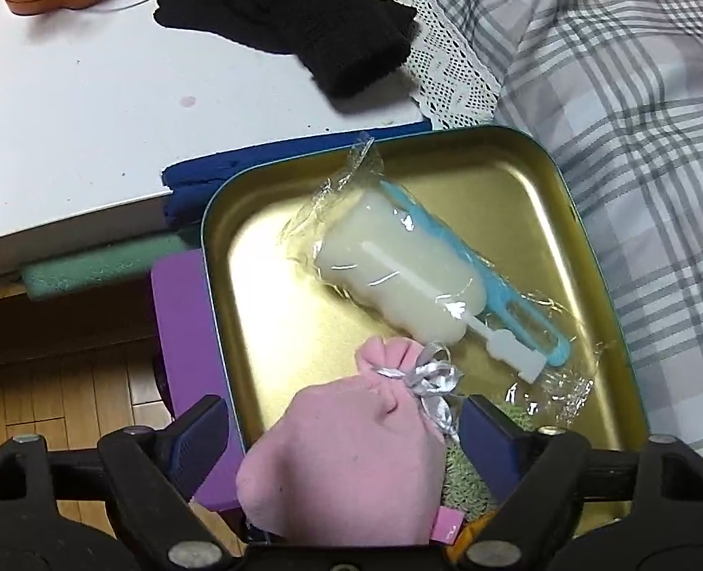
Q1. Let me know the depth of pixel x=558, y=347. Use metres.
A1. 0.253 m

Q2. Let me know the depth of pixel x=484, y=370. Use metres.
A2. 0.259 m

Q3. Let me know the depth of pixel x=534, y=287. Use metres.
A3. 0.275 m

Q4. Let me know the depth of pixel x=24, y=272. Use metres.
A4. 0.329 m

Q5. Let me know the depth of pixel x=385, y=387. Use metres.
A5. 0.224 m

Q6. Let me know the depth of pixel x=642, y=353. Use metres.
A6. 0.239 m

